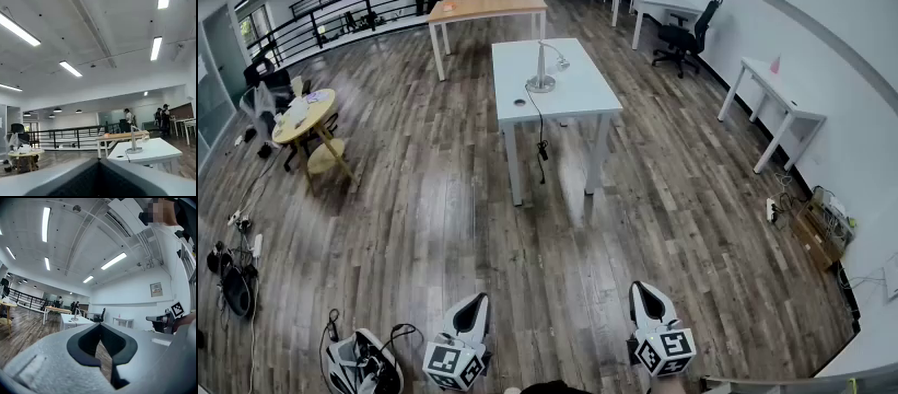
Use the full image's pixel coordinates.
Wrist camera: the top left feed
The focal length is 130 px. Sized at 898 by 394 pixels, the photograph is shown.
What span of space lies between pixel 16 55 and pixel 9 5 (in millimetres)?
2236

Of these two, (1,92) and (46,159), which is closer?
(46,159)

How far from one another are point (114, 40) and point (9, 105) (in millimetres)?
6155

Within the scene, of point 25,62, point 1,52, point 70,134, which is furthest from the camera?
point 70,134

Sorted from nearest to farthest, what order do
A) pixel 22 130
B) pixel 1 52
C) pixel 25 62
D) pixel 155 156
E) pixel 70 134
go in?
pixel 155 156 < pixel 22 130 < pixel 1 52 < pixel 25 62 < pixel 70 134

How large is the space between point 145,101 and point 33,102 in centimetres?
547.9

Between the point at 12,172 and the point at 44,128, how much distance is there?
3.411 meters

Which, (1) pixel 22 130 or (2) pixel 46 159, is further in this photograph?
(2) pixel 46 159

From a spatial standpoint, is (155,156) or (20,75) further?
(20,75)

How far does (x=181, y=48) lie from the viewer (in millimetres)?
3252

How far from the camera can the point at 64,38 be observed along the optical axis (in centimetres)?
359.5

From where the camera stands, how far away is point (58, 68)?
5401 millimetres

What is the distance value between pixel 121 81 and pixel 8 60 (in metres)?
4.596

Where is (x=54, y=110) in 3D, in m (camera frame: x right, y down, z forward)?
(-2.032, 0.599, 5.796)

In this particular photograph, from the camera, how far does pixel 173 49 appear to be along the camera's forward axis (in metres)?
4.050

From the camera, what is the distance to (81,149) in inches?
210.30

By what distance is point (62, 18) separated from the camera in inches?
111.51

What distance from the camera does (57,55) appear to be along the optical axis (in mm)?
4506

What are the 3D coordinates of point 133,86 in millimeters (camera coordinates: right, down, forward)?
(1405, -446, 5016)

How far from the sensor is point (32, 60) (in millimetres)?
4572

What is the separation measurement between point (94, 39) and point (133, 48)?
143.8 cm

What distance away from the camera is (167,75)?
15.290ft

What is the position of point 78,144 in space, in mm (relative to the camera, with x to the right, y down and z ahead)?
(-859, 2014, 5379)
